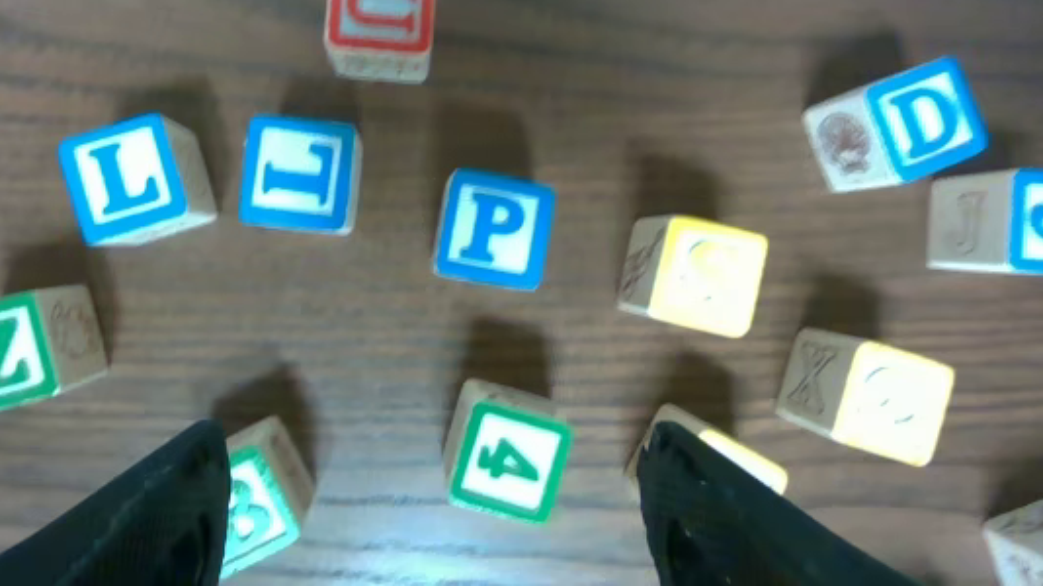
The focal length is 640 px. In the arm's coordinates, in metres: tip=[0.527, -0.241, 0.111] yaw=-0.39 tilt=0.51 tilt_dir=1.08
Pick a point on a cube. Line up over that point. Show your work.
Cube: at (20, 348)
Going straight down, the gripper lands at: (406, 355)
Gap right in the picture ≈ -0.108 m
Gap up in the picture ≈ 0.004 m
Picture right, in the arm's axes = (cos(yaw), sin(yaw)) = (cos(-0.39), sin(-0.39)) = (0.925, -0.380)
Picture up, in the arm's axes = (-sin(yaw), cos(yaw)) = (0.380, 0.925)
Move = gap right × picture right + gap up × picture up = -0.108 × (0.925, -0.380) + 0.004 × (0.380, 0.925) = (-0.098, 0.045) m
New position = tip + move = (0.527, -0.241) + (-0.098, 0.045) = (0.429, -0.196) m
Length of the move = √((-0.098)² + 0.045²) = 0.108 m
Lined up before the move (within 0.02 m)? 0.108 ≥ 0.02, so no
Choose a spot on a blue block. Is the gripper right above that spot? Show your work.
Blue block: at (497, 206)
Going straight down, the gripper lands at: (406, 355)
Gap right in the picture ≈ 0.024 m
Gap up in the picture ≈ 0.046 m
Picture right, in the arm's axes = (cos(yaw), sin(yaw)) = (cos(-0.39), sin(-0.39)) = (0.925, -0.380)
Picture up, in the arm's axes = (-sin(yaw), cos(yaw)) = (0.380, 0.925)
Move = gap right × picture right + gap up × picture up = 0.024 × (0.925, -0.380) + 0.046 × (0.380, 0.925) = (0.040, 0.033) m
New position = tip + move = (0.527, -0.241) + (0.040, 0.033) = (0.567, -0.208) m
Length of the move = √(0.040² + 0.033²) = 0.052 m
Lined up (within 0.02 m)? 0.052 ≥ 0.02, so no
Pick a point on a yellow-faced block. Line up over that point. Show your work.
Yellow-faced block: at (692, 272)
Going straight down, the gripper lands at: (406, 355)
Gap right in the picture ≈ 0.081 m
Gap up in the picture ≈ 0.028 m
Picture right, in the arm's axes = (cos(yaw), sin(yaw)) = (cos(-0.39), sin(-0.39)) = (0.925, -0.380)
Picture up, in the arm's axes = (-sin(yaw), cos(yaw)) = (0.380, 0.925)
Move = gap right × picture right + gap up × picture up = 0.081 × (0.925, -0.380) + 0.028 × (0.380, 0.925) = (0.086, -0.005) m
New position = tip + move = (0.527, -0.241) + (0.086, -0.005) = (0.613, -0.246) m
Length of the move = √(0.086² + (-0.005)²) = 0.086 m
Lined up before the move (within 0.02 m)? 0.086 ≥ 0.02, so no
